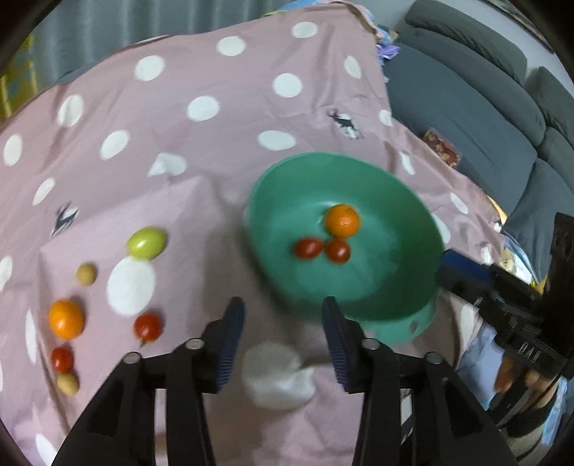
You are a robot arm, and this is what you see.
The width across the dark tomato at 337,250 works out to 2.8cm.
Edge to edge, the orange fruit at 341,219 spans 4.4cm.
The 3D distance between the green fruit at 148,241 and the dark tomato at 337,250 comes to 20.7cm.
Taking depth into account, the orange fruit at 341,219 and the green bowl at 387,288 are 9.9cm apart.
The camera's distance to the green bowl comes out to 23.5cm.
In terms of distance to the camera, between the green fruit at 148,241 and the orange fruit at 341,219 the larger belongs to the orange fruit.
